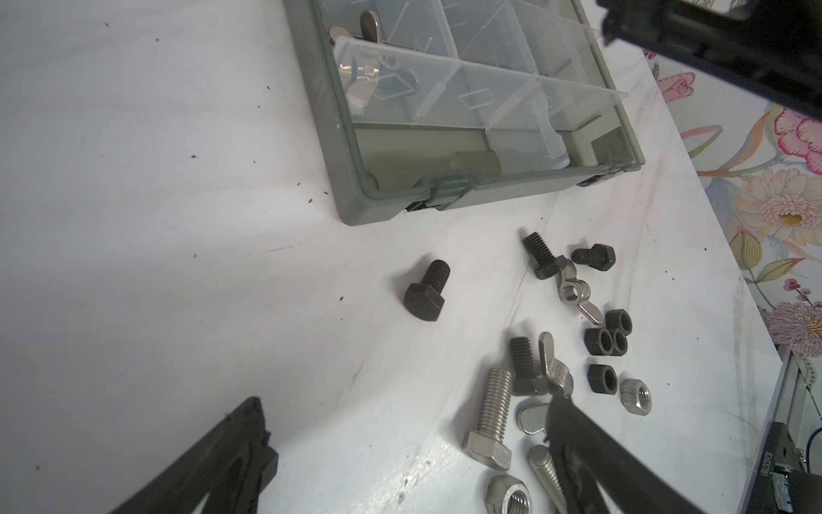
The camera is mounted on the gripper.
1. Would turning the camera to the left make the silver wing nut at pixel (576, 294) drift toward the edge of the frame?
yes
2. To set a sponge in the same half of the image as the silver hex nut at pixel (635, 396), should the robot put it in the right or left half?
right
